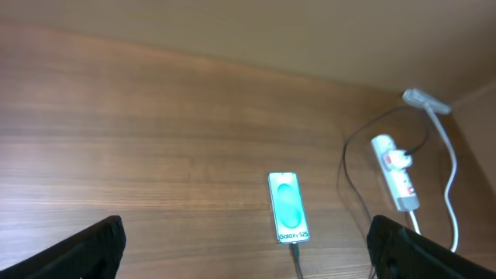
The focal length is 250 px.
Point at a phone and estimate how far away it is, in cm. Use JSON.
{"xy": [290, 218], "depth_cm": 51.4}
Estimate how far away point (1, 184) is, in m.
0.39
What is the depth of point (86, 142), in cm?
45.6
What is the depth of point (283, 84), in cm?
69.8
